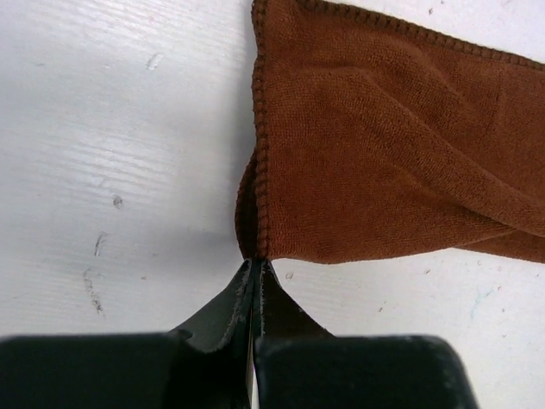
How far does the point at (101, 29) lie from the point of view of this shot, in centimetres?
Answer:
12.8 centimeters
Which is closer to where the photo was taken from, the point at (333, 266) or the point at (402, 18)?
Answer:
the point at (402, 18)
what is distance of the point at (161, 274) to the camera
(in centimetres)
Answer:
16.5 centimeters
What is the depth value of the point at (56, 176), in centimetres?
Answer:
14.1 centimeters
Which is further off, the point at (500, 229) or the point at (69, 203)?
Answer:
the point at (500, 229)
